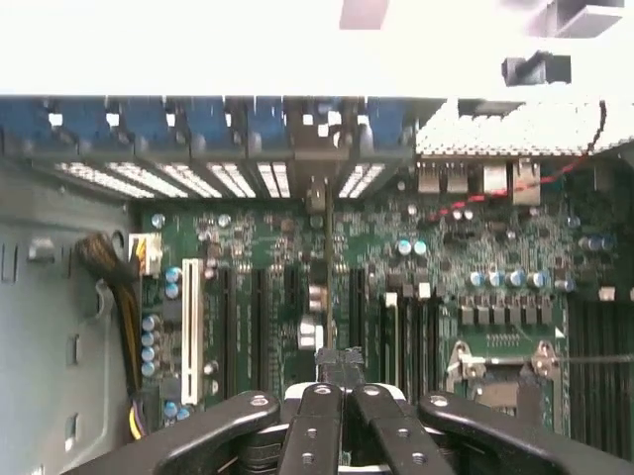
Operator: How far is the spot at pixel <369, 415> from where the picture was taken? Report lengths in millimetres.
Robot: Roughly 96 mm.
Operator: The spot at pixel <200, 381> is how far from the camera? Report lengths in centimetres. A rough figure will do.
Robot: Around 24 cm.
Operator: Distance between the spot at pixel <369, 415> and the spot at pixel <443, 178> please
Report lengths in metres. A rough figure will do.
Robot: 0.18 m
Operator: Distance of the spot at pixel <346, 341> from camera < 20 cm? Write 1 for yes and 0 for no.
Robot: 0
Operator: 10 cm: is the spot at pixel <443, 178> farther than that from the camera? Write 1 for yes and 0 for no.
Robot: 1
